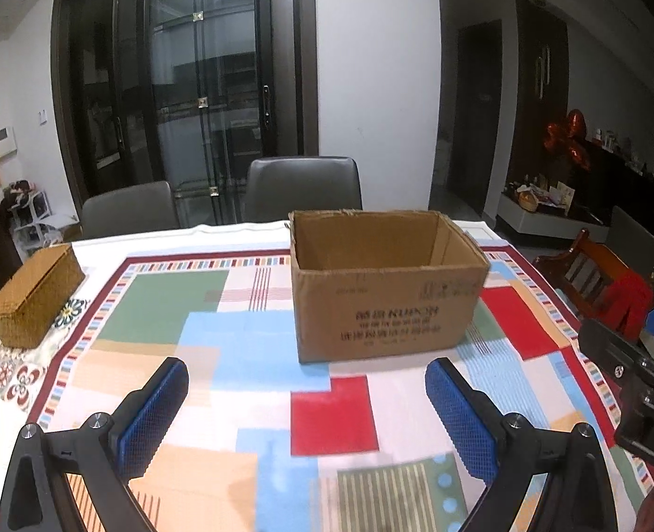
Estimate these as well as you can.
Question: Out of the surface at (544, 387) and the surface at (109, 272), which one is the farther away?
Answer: Of the surface at (544, 387) and the surface at (109, 272), the more distant from the viewpoint is the surface at (109, 272).

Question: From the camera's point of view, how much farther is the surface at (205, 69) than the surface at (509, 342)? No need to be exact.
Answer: Compared with the surface at (509, 342), the surface at (205, 69) is farther from the lens by 0.72 metres.

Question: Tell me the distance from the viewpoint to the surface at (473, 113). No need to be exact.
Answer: The image puts the surface at (473, 113) at a depth of 2.52 metres.

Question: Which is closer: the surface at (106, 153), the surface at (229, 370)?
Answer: Of the surface at (229, 370) and the surface at (106, 153), the one nearer the lens is the surface at (229, 370).

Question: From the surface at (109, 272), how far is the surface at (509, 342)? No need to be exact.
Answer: A string stretched from the surface at (109, 272) to the surface at (509, 342) would measure 0.82 metres.

